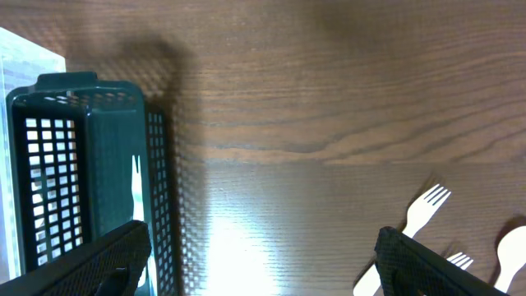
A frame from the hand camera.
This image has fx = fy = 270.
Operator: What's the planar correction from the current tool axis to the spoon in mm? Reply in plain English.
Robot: 281 millimeters right and 153 millimeters down to line up with the spoon.
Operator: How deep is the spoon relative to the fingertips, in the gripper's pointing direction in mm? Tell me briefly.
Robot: Approx. 155 millimeters.
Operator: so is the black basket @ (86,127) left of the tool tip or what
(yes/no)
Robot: yes
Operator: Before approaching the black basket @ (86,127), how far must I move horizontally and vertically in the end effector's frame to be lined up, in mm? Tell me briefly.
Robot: The gripper should go 210 millimeters left and 39 millimeters down.
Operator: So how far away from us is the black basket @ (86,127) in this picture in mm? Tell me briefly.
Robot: 318 millimeters or so.
